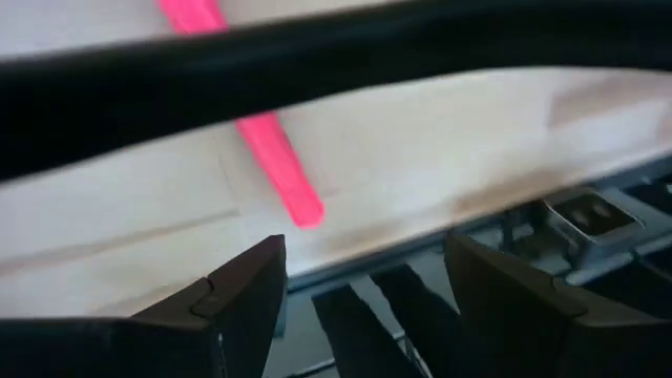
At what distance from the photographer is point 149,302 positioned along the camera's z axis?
200 mm

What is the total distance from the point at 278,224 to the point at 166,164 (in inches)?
2.71

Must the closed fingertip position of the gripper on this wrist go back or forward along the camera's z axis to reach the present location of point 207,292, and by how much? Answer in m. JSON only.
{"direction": "back", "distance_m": 0.043}

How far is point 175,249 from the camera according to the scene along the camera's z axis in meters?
0.19

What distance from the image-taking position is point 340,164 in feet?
0.64

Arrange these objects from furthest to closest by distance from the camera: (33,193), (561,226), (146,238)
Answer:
(561,226), (146,238), (33,193)

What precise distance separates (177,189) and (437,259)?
0.605ft

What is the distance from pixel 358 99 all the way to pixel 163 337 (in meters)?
0.15

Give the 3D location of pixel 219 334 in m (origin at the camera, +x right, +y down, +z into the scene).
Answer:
(-0.021, 0.025, 0.060)

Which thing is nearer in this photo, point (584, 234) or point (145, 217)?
point (145, 217)

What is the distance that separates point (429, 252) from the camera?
0.25 m

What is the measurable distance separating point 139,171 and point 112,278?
69mm

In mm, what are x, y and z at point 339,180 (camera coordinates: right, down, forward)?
(1, -7, 199)

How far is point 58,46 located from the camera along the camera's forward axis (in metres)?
0.13

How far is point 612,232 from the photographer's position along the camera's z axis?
215 millimetres

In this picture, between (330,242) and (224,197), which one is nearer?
(224,197)

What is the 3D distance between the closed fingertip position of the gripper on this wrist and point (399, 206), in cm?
12.0

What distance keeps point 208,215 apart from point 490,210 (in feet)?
0.65

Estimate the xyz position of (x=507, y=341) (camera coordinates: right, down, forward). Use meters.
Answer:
(0.038, 0.033, 0.075)

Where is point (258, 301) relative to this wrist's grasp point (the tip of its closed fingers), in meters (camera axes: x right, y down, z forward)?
(-0.029, 0.006, -0.031)

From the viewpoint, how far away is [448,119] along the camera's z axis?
0.20 m

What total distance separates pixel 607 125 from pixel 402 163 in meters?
0.17

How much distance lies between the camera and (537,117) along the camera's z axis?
8.77 inches

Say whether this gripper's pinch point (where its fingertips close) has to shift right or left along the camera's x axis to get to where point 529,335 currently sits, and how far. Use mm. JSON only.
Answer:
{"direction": "right", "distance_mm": 29}

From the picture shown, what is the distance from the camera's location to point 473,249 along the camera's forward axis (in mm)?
92

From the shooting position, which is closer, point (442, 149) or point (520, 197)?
point (442, 149)

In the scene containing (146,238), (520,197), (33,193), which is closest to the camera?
(33,193)
